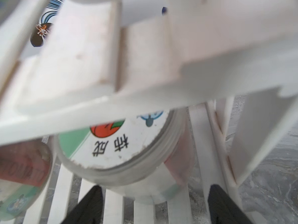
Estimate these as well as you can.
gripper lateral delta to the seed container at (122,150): 1.6 cm left
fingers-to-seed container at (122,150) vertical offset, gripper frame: 3.6 cm up
